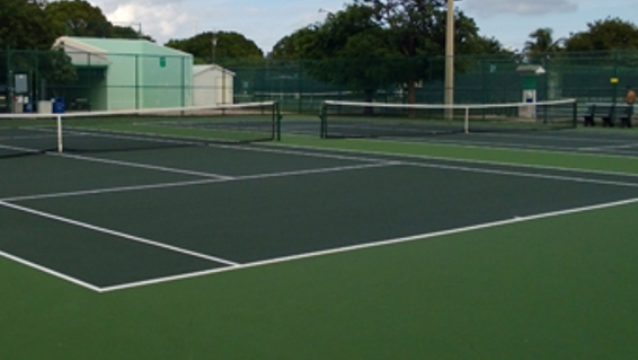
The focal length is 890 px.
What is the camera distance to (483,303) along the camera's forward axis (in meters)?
5.98

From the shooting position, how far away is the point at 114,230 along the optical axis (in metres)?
8.41

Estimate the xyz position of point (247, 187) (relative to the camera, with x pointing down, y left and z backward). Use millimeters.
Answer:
(107, 971, -11983)

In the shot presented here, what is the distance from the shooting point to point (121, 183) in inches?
489

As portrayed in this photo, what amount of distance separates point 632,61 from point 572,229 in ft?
82.3

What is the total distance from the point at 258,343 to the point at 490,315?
5.15 ft

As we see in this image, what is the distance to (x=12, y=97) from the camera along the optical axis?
107 ft

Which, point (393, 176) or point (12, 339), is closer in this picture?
point (12, 339)

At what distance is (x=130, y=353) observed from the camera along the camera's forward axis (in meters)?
4.71

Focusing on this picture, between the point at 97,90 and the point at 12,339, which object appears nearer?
the point at 12,339

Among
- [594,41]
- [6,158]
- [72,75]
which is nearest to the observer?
[6,158]

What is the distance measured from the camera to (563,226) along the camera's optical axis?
359 inches

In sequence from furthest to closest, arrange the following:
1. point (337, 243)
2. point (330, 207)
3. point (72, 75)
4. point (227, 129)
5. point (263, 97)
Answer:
point (263, 97) > point (72, 75) > point (227, 129) > point (330, 207) > point (337, 243)

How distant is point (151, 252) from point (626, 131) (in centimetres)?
2230

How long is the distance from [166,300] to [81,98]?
32.0m

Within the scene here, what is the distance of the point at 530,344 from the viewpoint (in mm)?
5079

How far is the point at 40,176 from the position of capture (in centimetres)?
1317

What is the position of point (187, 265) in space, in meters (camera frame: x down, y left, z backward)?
(0.67, 1.02, -6.89)

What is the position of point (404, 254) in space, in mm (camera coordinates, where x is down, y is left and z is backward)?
(616, -700, -7514)

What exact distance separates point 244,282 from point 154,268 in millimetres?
815

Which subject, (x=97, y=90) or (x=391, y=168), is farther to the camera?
(x=97, y=90)

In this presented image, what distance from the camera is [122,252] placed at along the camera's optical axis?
24.2 feet

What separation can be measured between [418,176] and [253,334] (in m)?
8.75
